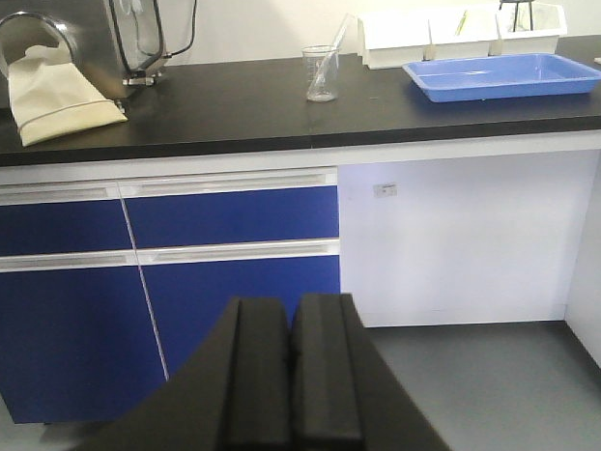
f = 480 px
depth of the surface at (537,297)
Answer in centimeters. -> 135.9 cm.
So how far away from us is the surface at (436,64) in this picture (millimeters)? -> 1031 mm.
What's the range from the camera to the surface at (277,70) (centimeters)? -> 124.4 cm.
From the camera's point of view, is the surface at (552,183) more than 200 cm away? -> No.
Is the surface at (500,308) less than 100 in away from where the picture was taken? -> Yes.
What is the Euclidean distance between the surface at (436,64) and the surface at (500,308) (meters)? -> 0.732 m.
